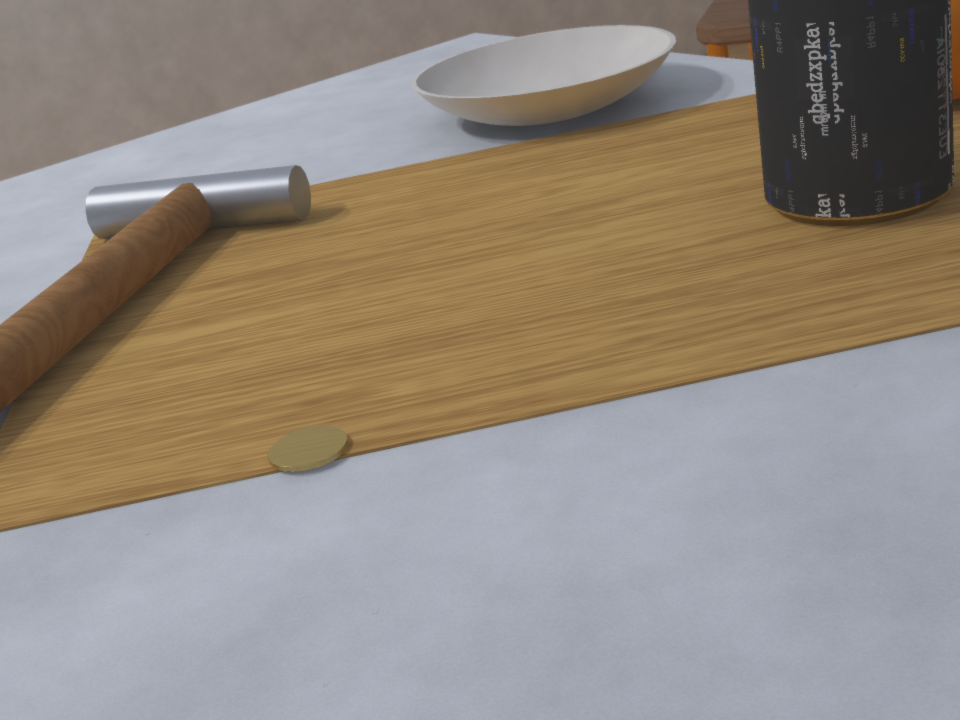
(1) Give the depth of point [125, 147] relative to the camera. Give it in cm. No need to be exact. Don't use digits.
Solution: eighty-five centimetres
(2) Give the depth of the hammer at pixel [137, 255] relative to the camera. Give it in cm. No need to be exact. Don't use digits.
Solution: fifty-six centimetres
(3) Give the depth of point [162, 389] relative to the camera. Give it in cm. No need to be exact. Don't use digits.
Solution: forty-seven centimetres
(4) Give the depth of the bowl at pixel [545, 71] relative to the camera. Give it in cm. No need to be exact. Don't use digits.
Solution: seventy-nine centimetres
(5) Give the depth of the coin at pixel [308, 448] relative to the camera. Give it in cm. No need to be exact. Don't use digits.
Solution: forty-one centimetres
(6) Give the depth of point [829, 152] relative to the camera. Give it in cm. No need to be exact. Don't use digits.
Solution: forty-nine centimetres
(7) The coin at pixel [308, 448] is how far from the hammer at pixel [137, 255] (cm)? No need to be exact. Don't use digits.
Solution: twenty centimetres
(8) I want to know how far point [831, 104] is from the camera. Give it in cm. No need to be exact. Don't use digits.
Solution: forty-eight centimetres
